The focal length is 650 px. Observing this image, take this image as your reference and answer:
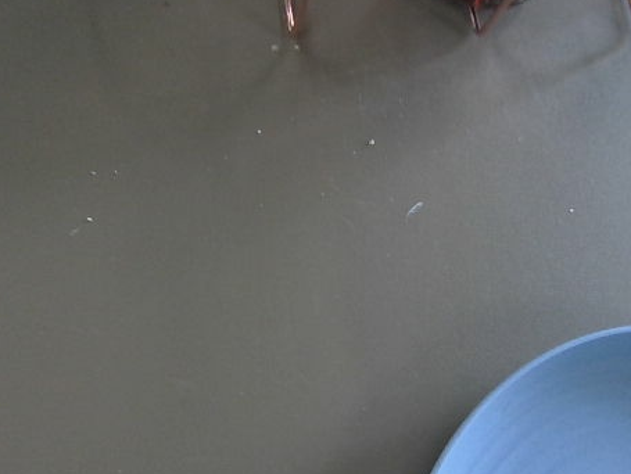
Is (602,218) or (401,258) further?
(602,218)

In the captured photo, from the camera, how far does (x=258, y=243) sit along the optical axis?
0.265 meters

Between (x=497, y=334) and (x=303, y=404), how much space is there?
8.8 cm

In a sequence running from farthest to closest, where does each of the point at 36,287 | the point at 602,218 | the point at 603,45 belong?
the point at 603,45
the point at 602,218
the point at 36,287

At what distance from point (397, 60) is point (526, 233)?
0.322ft

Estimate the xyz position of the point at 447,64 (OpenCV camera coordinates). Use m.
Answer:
(0.061, -0.080, 0.302)

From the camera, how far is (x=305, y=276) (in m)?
0.265

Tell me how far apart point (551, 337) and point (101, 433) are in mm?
187

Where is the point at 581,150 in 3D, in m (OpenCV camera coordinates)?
(0.125, -0.041, 0.301)

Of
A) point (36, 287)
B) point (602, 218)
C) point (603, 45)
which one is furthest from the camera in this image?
point (603, 45)

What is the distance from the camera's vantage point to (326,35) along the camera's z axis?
0.296m

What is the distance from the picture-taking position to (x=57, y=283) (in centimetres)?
24.9

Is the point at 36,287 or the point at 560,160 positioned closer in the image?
the point at 36,287

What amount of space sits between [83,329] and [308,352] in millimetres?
86

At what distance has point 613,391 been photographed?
0.262 metres

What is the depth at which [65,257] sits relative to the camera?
0.826 ft

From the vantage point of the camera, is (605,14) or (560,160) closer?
(560,160)

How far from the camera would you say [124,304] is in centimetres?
25.1

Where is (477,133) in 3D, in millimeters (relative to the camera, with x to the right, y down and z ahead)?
(74, -47, 295)

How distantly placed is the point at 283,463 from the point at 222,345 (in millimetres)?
51

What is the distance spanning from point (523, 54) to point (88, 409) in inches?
9.78

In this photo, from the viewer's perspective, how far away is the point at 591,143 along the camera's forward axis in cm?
30.3

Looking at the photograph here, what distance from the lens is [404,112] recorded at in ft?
0.958
